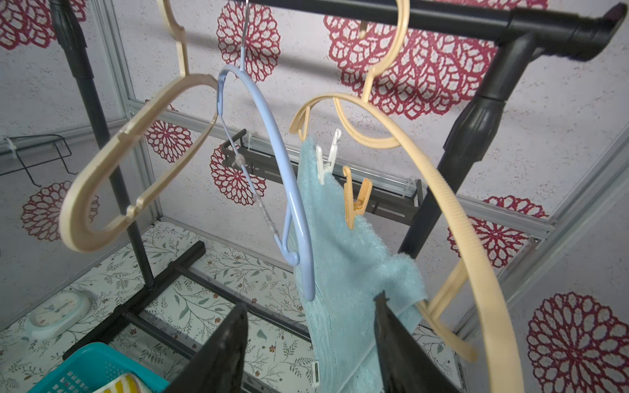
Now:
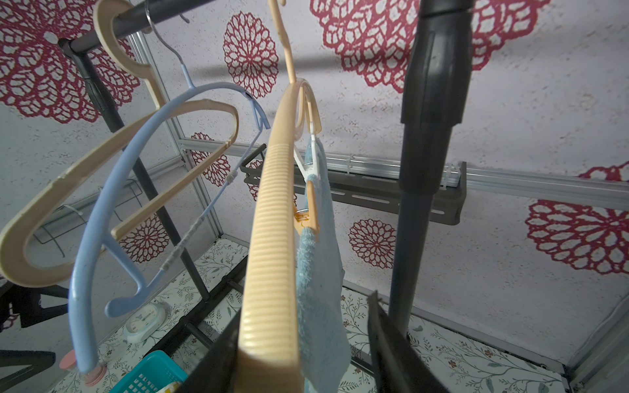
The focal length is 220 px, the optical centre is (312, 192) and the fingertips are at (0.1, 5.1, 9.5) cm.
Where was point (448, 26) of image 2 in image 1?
[494, 107]
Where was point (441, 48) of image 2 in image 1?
[487, 118]
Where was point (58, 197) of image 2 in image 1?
[119, 152]
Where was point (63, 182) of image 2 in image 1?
[126, 137]
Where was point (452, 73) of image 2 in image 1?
[489, 133]
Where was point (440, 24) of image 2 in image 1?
[490, 104]
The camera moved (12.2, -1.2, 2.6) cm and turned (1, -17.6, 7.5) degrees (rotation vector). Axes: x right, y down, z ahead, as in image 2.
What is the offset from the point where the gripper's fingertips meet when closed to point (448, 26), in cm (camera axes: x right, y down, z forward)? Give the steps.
Same point in image 1: (494, 107)
Lens distortion: small
Corrected for the turn = (494, 107) rotated by (-1, 17.6, -7.5) degrees = (629, 41)
Disparity in x = 629 - 448 = 181 px
Pixels from centre = 629 - 312 = 317 px
Depth = (focal length * move right - pixels from centre * move ahead) / disparity = (220 * 12.2 - 317 * 2.6) / 181 = (2684 - 824.2) / 181 = 1859.8 / 181 = 10.3 cm
Right of the camera ≈ 6.4 cm
Down from the camera ≈ -7.3 cm
From the fingertips = (right, down, depth) - fingertips = (6.4, -7.3, 10.3) - (0.1, 5.1, 9.5) = (6.3, -12.4, 0.8) cm
Between the fingers? no
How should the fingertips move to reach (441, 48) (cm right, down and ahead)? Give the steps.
Same point in image 1: (487, 118)
Lens distortion: small
Corrected for the turn = (487, 118) rotated by (-1, 17.6, -7.5) degrees = (618, 59)
Disparity in x = 618 - 441 = 177 px
Pixels from centre = 618 - 312 = 306 px
Depth = (focal length * move right - pixels from centre * move ahead) / disparity = (220 * 12.2 - 306 * 2.6) / 177 = (2684 - 795.6) / 177 = 1888.4 / 177 = 10.7 cm
Right of the camera ≈ 6.4 cm
Down from the camera ≈ -6.6 cm
From the fingertips = (right, down, depth) - fingertips = (6.4, -6.6, 10.7) - (0.1, 5.1, 9.5) = (6.3, -11.7, 1.2) cm
Between the fingers? no
